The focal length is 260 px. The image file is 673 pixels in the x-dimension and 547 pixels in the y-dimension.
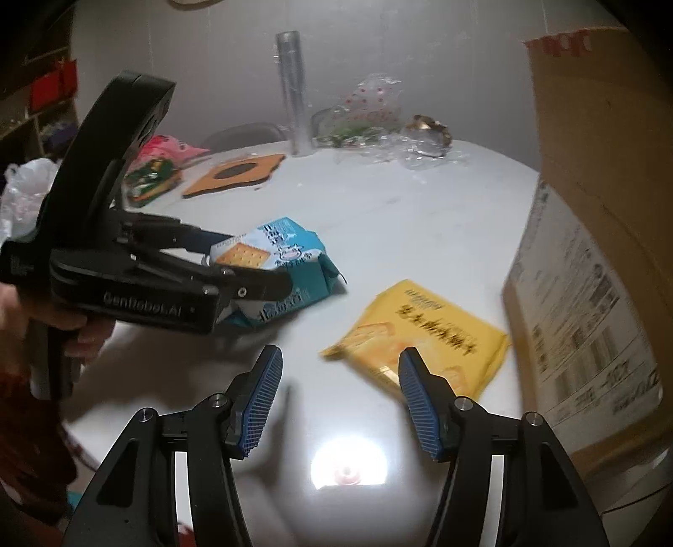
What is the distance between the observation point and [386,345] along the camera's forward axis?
0.141 meters

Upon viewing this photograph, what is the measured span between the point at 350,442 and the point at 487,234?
247 mm

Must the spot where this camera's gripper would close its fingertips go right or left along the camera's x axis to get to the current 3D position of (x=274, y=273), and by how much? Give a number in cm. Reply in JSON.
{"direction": "left", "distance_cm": 3.7}

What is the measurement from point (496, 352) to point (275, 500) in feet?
0.493

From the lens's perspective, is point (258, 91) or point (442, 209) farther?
point (258, 91)

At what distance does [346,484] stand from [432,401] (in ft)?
0.222

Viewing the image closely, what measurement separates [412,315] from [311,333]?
6.7cm

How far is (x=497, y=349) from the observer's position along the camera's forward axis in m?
0.134

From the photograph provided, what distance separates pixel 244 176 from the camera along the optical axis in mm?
429

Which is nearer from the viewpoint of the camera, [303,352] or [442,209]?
[303,352]

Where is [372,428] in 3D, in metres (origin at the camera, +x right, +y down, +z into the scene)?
(0.019, 0.075, 0.122)

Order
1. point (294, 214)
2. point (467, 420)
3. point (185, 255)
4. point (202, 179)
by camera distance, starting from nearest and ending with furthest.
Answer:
point (467, 420)
point (185, 255)
point (294, 214)
point (202, 179)

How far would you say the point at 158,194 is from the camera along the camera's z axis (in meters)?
0.463

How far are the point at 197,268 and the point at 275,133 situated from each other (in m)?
0.958

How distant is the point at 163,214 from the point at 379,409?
460 millimetres

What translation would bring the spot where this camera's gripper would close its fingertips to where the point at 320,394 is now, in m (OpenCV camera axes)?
(-0.010, 0.025, 0.010)

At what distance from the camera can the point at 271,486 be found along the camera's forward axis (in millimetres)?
100

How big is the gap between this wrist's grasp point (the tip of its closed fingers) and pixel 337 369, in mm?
26

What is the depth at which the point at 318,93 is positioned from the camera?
90.5 cm

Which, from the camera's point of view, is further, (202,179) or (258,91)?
(258,91)

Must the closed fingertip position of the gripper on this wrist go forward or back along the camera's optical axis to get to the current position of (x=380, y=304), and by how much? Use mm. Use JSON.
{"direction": "forward", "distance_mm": 32}

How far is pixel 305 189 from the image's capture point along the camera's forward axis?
1.186 feet

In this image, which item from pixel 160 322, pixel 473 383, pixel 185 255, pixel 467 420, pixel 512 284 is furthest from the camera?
pixel 185 255

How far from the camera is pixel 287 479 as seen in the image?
0.103 metres

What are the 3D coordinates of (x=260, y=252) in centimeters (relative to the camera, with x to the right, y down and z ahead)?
(-5.0, -2.2, 16.8)

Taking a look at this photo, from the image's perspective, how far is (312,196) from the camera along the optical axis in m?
0.338

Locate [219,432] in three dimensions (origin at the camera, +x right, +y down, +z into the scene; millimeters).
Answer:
(-35, 44, 64)
